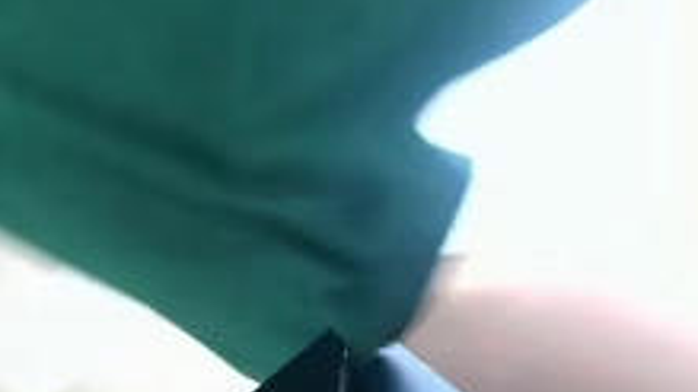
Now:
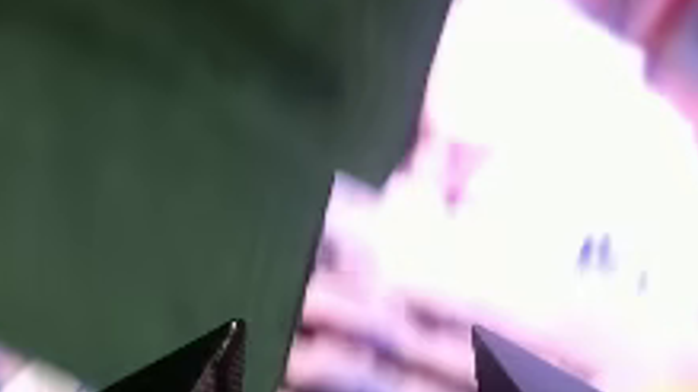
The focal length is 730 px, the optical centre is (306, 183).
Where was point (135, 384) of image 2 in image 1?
on the gripper
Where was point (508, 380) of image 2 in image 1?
on the gripper
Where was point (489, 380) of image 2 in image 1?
on the gripper
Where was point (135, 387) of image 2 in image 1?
on the gripper
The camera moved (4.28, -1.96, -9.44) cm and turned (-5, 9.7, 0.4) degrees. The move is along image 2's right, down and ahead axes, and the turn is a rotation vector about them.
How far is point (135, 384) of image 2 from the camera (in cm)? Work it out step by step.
Match in image 1: it moves with the camera, so can't triangulate
Estimated depth ≈ 14.8 cm
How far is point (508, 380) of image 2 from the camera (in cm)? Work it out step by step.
Match in image 1: it moves with the camera, so can't triangulate
Estimated depth ≈ 16.2 cm
